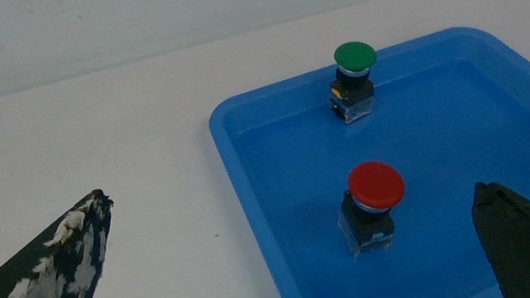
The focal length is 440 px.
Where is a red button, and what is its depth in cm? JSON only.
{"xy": [375, 185], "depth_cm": 29.8}
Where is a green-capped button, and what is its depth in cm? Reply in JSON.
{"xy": [353, 57], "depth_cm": 39.6}
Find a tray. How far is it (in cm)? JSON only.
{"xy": [466, 114], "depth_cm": 43.7}
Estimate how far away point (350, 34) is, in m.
0.552
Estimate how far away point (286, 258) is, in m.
0.327
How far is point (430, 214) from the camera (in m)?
0.360
